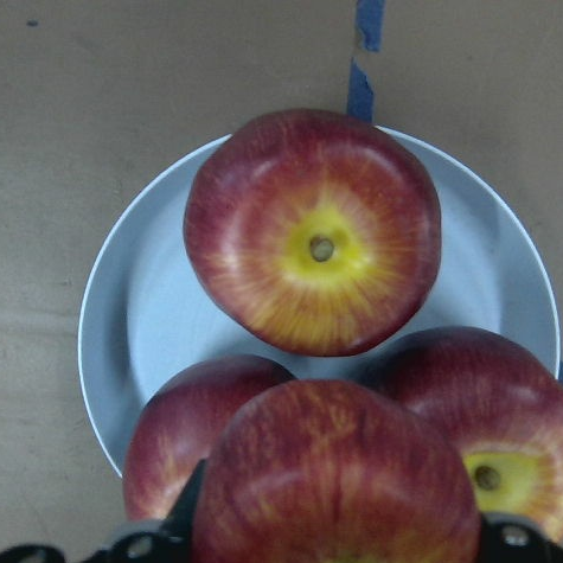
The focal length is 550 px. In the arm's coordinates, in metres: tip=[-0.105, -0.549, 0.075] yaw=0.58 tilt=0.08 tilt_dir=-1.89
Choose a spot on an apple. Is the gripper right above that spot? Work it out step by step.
Apple: at (313, 218)
Spot straight below the gripper: (315, 397)
Offset right in the picture ≈ 0.000 m
Offset up in the picture ≈ 0.078 m
Picture right, in the arm's axes = (cos(yaw), sin(yaw)) = (cos(0.58), sin(0.58)) = (0.836, 0.548)
Picture up, in the arm's axes = (-sin(yaw), cos(yaw)) = (-0.548, 0.836)
Move = offset right × picture right + offset up × picture up = 0.000 × (0.836, 0.548) + 0.078 × (-0.548, 0.836) = (-0.043, 0.065) m
Target = tip + move = (-0.105, -0.549) + (-0.043, 0.065) = (-0.148, -0.484) m
Distance to move = √((-0.043)² + 0.065²) = 0.078 m
Lined up (within 0.02 m)? 0.078 ≥ 0.02, so no
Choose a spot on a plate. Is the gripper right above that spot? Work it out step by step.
Plate: at (149, 320)
Spot straight below the gripper: (315, 397)
Offset right in the picture ≈ -0.067 m
Offset up in the picture ≈ 0.036 m
Picture right, in the arm's axes = (cos(yaw), sin(yaw)) = (cos(0.58), sin(0.58)) = (0.836, 0.548)
Picture up, in the arm's axes = (-sin(yaw), cos(yaw)) = (-0.548, 0.836)
Move = offset right × picture right + offset up × picture up = -0.067 × (0.836, 0.548) + 0.036 × (-0.548, 0.836) = (-0.076, -0.007) m
Target = tip + move = (-0.105, -0.549) + (-0.076, -0.007) = (-0.181, -0.556) m
Distance to move = √((-0.076)² + (-0.007)²) = 0.076 m
Lined up (within 0.02 m)? 0.076 ≥ 0.02, so no
